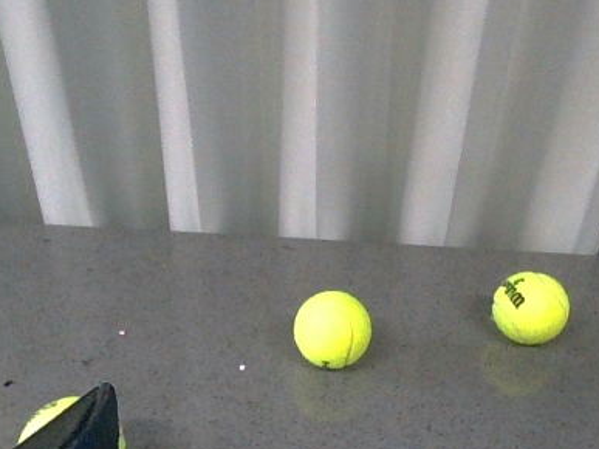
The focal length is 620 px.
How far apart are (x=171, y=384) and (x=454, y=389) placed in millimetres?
241

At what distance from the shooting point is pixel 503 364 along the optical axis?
1.811 ft

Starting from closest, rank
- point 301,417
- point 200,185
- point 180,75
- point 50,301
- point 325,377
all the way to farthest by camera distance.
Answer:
1. point 301,417
2. point 325,377
3. point 50,301
4. point 180,75
5. point 200,185

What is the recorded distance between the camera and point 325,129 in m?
0.687

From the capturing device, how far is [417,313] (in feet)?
2.040

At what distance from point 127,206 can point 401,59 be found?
37.2 centimetres

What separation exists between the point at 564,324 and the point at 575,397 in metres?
0.074

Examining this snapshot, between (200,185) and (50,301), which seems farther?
(200,185)

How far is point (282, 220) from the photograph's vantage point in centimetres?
75.3

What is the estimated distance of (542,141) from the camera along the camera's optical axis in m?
0.705

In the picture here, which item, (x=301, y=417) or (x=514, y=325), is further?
(x=514, y=325)

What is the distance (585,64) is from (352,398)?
0.432 meters

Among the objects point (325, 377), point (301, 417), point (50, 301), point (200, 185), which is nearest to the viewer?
point (301, 417)

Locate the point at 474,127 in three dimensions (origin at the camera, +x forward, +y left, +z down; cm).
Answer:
(68.3, -19.1, -10.5)

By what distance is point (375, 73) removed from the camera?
67.6 cm

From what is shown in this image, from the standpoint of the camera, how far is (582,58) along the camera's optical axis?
657mm

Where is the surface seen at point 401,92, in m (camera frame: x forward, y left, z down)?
(0.687, -0.112, -0.143)

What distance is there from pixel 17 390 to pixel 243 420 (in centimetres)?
18.8

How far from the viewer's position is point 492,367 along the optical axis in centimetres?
54.7

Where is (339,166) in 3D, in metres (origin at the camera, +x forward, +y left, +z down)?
(0.711, -0.046, -0.065)

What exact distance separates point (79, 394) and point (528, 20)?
56.1 cm

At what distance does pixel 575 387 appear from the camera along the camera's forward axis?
0.526m

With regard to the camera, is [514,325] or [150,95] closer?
[514,325]
